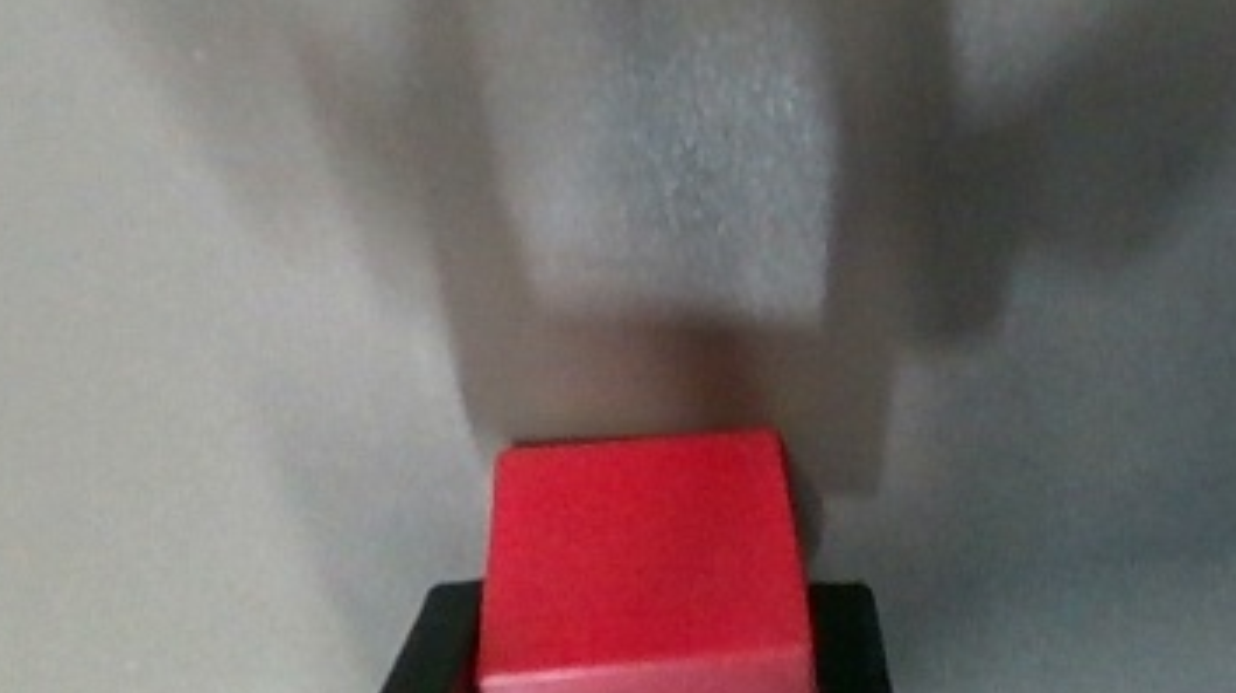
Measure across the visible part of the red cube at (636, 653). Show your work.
True span ≈ 3.3 cm
Endpoints: (477, 667), (811, 638)
Apparent span = √((811 - 477)² + (667 - 638)²) = 335 px
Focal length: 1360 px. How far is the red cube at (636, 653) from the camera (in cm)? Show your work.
Distance from the camera = focal length × true span / apparent span = 1360 × 3.3 / 335 = 13.4 cm
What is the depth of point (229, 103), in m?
0.15
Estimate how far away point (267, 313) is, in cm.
16.5
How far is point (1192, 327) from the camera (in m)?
0.16
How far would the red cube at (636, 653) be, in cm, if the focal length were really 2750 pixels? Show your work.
Distance from the camera = focal length × true span / apparent span = 2750 × 3.3 / 335 = 27.1 cm
